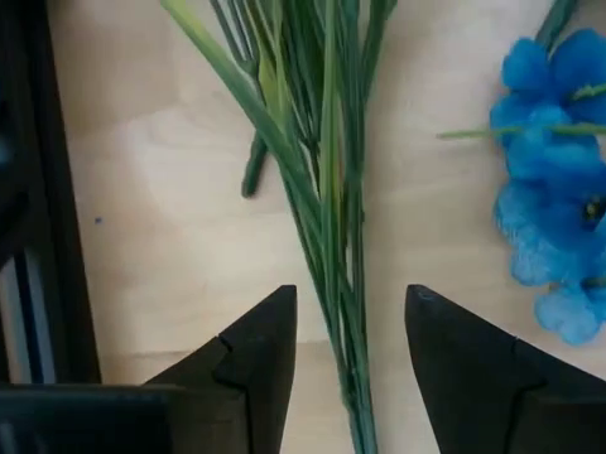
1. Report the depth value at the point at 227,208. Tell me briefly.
Roughly 149 millimeters from the viewpoint.
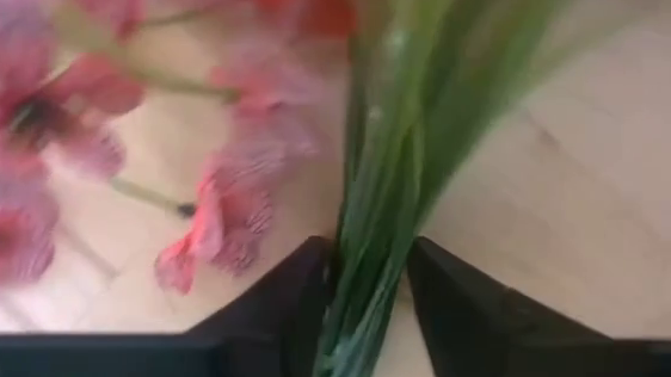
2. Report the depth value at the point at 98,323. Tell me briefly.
Roughly 112 millimeters from the viewpoint.
